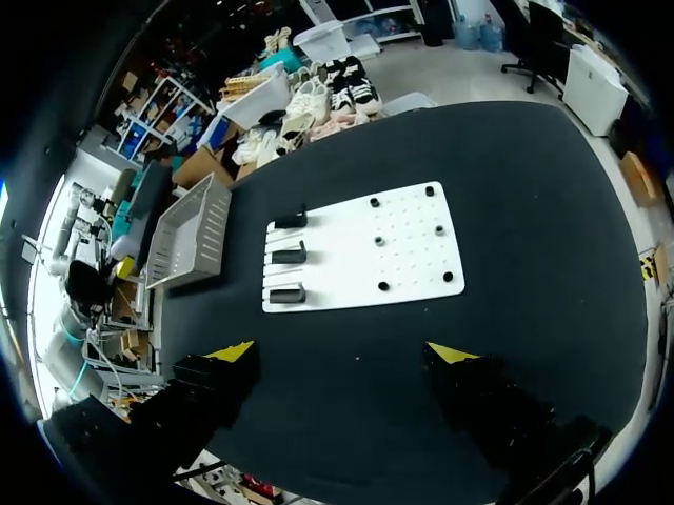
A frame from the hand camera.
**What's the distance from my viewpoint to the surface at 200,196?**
49.0 centimeters

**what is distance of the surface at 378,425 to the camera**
23.5 centimeters

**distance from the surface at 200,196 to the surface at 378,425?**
63.7 centimeters

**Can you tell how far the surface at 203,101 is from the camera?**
210.9 centimeters

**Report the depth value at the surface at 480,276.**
23.5 centimeters

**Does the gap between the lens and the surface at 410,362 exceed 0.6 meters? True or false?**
false

